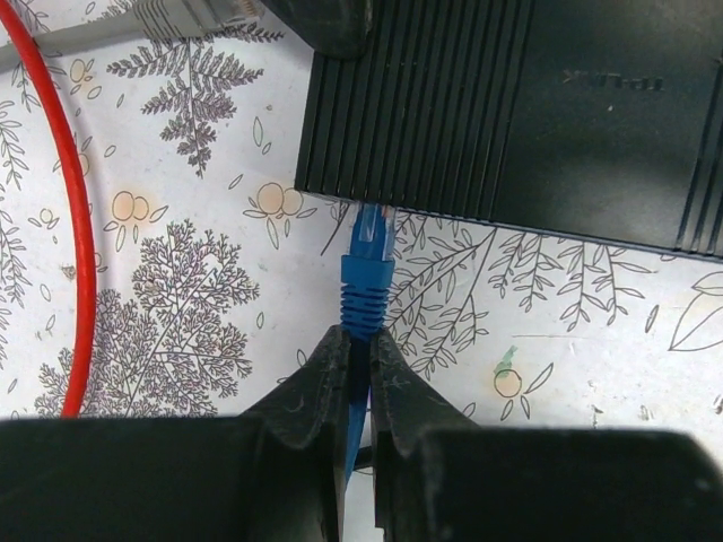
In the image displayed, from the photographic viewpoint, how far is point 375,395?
0.303 feet

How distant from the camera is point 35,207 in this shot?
190 mm

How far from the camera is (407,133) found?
0.116 metres

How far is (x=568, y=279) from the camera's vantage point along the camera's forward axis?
135 mm

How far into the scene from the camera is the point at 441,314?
146 millimetres

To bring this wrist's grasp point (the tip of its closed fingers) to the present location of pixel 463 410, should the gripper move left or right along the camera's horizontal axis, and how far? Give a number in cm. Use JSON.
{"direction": "right", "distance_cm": 3.2}

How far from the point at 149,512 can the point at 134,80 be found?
0.575 ft

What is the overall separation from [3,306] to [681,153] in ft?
0.792

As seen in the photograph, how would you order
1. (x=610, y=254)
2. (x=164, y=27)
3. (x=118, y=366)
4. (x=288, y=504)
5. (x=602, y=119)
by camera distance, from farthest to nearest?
(x=118, y=366), (x=164, y=27), (x=610, y=254), (x=602, y=119), (x=288, y=504)

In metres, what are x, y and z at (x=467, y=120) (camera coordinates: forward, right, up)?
(0.112, 0.024, 0.035)

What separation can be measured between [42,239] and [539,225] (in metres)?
0.184

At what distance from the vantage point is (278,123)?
15.6cm

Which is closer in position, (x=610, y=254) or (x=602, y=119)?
(x=602, y=119)

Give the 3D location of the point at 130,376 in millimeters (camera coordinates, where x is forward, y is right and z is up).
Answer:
(184, -88, -40)

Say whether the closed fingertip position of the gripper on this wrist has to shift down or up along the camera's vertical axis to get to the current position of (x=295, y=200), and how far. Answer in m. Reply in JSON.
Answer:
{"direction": "up", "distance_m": 0.043}

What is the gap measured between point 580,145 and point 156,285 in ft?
0.475

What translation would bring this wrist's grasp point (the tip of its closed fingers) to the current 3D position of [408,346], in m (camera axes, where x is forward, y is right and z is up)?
(0.001, 0.015, -0.003)

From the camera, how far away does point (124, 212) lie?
177 mm

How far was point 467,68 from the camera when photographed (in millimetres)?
111

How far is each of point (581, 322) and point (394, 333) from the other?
0.054 m

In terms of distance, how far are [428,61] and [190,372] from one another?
0.131 meters

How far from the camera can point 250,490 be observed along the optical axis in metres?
0.035

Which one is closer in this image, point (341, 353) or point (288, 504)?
point (288, 504)

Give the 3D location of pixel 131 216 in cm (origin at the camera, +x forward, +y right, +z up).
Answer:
(17.6, -8.3, 2.0)

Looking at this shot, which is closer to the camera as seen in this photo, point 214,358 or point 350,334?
point 350,334

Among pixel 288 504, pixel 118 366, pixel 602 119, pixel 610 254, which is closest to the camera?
pixel 288 504

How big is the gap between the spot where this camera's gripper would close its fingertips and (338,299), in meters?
0.015
